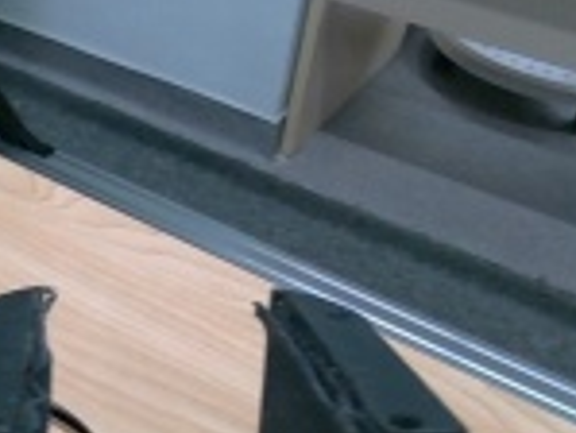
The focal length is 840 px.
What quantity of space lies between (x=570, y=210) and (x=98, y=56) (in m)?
0.97

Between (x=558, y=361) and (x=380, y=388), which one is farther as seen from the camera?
(x=558, y=361)

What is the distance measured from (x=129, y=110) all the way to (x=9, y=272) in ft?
4.44

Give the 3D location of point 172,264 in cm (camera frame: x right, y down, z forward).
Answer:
(-6.7, 2.8, 48.3)

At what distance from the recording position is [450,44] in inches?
78.46

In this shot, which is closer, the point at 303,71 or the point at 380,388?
the point at 380,388

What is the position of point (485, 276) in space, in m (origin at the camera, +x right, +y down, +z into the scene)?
(0.319, 0.106, 1.529)

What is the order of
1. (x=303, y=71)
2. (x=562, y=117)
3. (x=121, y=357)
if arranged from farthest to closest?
(x=562, y=117) → (x=303, y=71) → (x=121, y=357)

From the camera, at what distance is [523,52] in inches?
57.56

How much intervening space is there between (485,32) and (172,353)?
45.61 inches

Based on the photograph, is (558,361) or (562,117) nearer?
(558,361)

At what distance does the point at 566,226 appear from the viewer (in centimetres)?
168.4

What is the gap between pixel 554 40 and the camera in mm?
1435

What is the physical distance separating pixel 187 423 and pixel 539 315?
1169 millimetres

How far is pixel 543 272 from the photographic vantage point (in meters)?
1.56

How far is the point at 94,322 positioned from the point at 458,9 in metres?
1.16

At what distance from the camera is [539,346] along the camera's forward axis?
141.4cm

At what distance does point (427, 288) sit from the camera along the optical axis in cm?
147.9

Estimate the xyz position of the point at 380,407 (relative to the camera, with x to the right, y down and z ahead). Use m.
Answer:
(0.008, 0.017, 0.078)

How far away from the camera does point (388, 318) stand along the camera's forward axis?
1.40 m

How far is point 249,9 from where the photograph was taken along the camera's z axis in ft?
5.21

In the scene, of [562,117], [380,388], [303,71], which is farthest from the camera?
[562,117]

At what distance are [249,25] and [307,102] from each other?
194 mm
